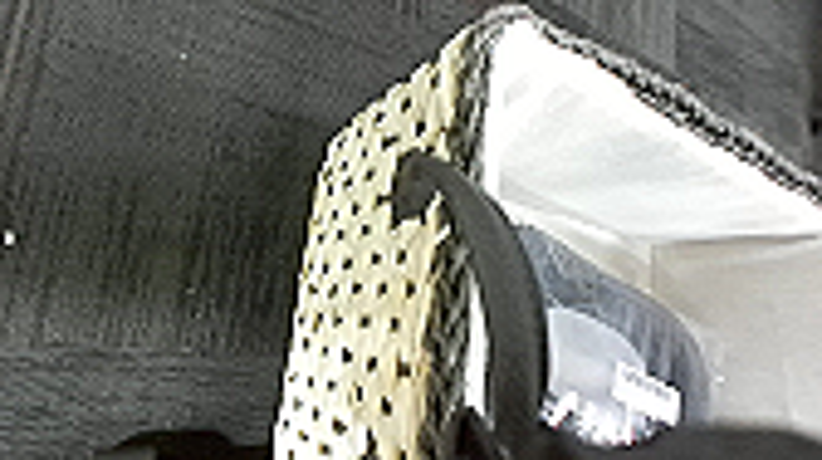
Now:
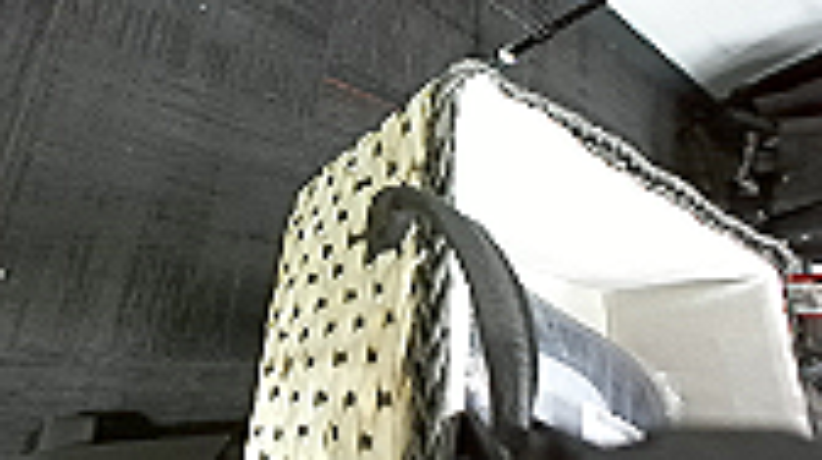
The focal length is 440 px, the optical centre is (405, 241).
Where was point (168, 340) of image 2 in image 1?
[248, 331]
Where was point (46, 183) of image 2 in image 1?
[68, 104]
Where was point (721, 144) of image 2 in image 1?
out of view
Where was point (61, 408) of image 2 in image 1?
[110, 430]
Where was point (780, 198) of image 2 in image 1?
out of view
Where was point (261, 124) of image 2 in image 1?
[356, 27]
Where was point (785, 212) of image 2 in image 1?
out of view
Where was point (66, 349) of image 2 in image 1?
[111, 347]
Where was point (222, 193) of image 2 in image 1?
[309, 123]
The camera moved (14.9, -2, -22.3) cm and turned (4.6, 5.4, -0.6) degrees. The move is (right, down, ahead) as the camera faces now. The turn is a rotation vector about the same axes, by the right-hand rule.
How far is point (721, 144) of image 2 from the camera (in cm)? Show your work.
Same point in image 1: out of view, so can't triangulate
Estimated depth ≈ 196.7 cm
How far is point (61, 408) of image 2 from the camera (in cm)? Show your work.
Same point in image 1: (110, 430)
Lens distortion: small
Corrected for the turn = (110, 430) rotated by (-4.6, -5.4, 0.6) degrees = (29, 486)
Disparity in y = 486 - 408 = 78 px
Pixels from centre = 486 - 241 = 245 px
Depth = (focal length × move down - pixels from centre × move ahead) / disparity = (440 × (-2) - 245 × (-22.3)) / 78 = (-880 - (-5463.5)) / 78 = 4583.5 / 78 = 58.8 cm
